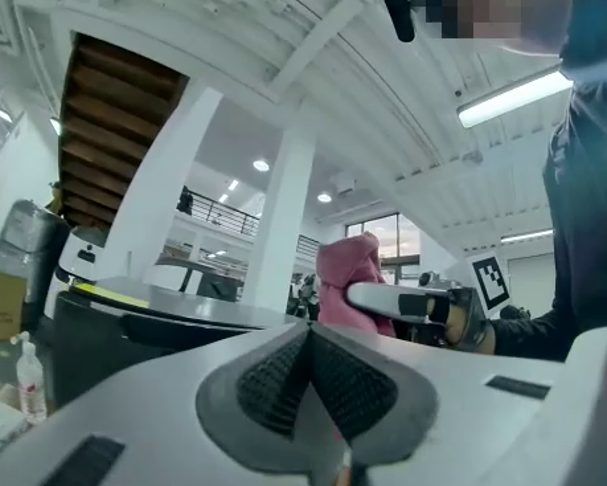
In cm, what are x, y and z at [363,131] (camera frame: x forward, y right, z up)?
(187.0, 63.1, 116.9)

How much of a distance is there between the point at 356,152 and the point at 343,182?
14.991 feet

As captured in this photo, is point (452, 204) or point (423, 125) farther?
point (452, 204)

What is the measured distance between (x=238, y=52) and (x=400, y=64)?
4.290 ft

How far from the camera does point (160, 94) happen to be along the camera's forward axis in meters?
1.376

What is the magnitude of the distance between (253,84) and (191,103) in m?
0.513

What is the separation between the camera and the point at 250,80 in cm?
126.2

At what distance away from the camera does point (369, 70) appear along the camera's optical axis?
3.992ft

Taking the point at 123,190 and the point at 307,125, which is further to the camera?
the point at 123,190

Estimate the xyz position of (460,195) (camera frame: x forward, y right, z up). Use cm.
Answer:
(248.2, 237.0, 67.8)

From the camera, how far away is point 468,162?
1400 mm

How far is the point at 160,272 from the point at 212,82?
1544 millimetres

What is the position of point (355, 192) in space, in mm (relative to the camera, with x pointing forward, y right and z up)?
(6854, 1850, 1790)

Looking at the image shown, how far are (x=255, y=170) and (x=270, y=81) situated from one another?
515.6cm

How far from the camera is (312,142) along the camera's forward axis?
1582mm

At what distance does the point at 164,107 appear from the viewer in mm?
1464

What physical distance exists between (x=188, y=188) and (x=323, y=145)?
623.3 cm

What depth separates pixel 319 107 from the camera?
167.3 centimetres

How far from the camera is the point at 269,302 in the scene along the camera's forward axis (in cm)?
119.0

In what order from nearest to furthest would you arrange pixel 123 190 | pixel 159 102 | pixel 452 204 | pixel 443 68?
1. pixel 443 68
2. pixel 159 102
3. pixel 123 190
4. pixel 452 204

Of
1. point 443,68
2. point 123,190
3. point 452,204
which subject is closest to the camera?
point 443,68

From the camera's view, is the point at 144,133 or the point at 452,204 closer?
the point at 144,133

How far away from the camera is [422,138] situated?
5.716 ft
